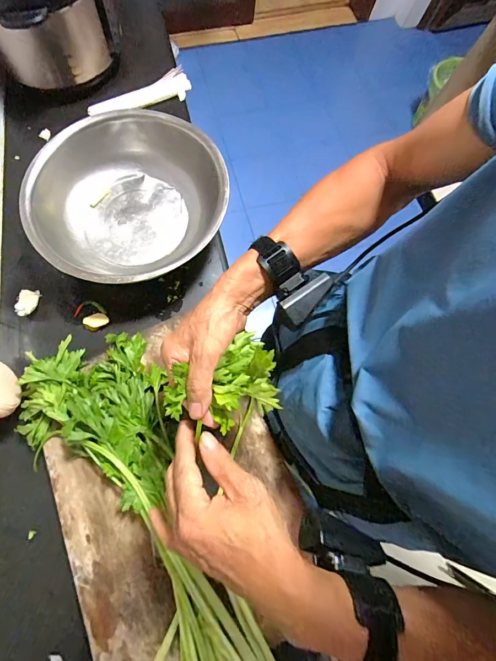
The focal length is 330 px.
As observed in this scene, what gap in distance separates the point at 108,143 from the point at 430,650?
2.437 feet

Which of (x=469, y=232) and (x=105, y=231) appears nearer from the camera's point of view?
(x=469, y=232)

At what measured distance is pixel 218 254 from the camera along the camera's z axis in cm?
59.3

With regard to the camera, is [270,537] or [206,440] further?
[206,440]

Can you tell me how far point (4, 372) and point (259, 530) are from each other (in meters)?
0.405

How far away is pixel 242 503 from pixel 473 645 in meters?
0.181

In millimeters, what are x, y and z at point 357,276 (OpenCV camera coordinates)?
(108, -61, 356)

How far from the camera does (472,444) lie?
259 mm

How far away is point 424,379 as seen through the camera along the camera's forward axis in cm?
28.4

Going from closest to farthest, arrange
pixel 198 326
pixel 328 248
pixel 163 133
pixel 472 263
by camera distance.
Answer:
1. pixel 472 263
2. pixel 198 326
3. pixel 328 248
4. pixel 163 133

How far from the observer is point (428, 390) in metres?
0.283

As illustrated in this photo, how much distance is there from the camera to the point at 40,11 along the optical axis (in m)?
0.452

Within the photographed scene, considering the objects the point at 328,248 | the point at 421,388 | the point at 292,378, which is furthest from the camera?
the point at 292,378

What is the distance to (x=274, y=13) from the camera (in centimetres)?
165.3

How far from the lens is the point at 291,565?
0.959 feet

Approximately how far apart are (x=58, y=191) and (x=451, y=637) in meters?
0.715

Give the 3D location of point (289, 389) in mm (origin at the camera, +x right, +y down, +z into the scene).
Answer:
(45, 67, 456)

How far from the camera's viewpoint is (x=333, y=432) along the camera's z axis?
39.0 cm

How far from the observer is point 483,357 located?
0.241m

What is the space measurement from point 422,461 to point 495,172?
21.2cm

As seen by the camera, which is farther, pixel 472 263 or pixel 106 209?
pixel 106 209

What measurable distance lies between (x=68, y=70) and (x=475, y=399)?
0.857 meters

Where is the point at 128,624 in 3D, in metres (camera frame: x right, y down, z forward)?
(-0.153, 0.345, 0.461)
